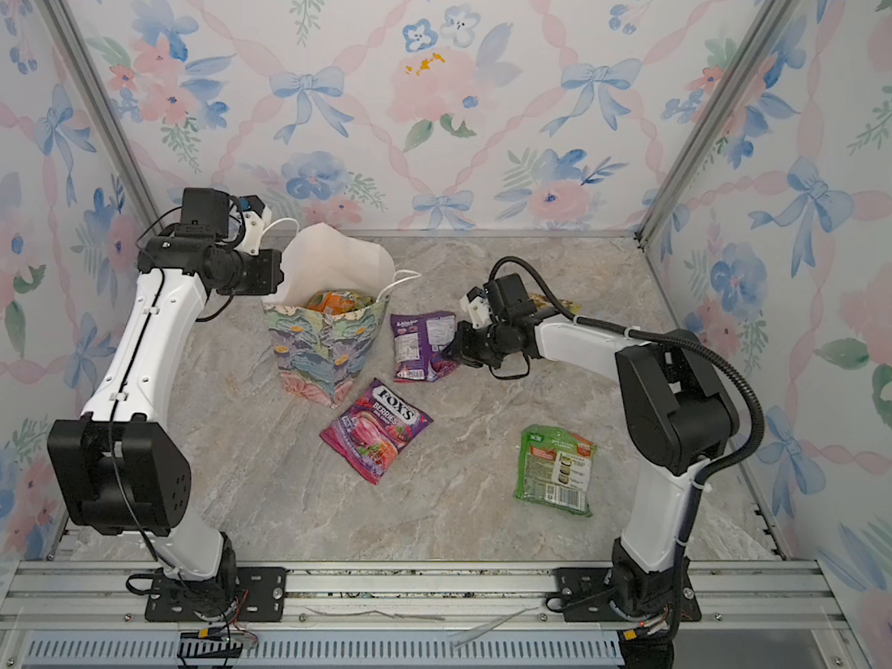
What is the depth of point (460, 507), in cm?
83.8
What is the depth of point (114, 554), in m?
0.793
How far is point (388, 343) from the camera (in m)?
1.037
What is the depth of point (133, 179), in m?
1.106
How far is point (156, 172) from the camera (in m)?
1.130
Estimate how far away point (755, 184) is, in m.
0.931
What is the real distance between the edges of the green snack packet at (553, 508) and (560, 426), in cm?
14.3
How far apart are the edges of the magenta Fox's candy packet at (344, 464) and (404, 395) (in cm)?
16.0
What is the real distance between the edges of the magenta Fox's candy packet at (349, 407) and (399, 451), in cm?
11.5
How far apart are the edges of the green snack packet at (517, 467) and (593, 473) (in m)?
0.126
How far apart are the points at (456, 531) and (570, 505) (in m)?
0.190
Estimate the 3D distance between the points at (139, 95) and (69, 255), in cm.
33.9
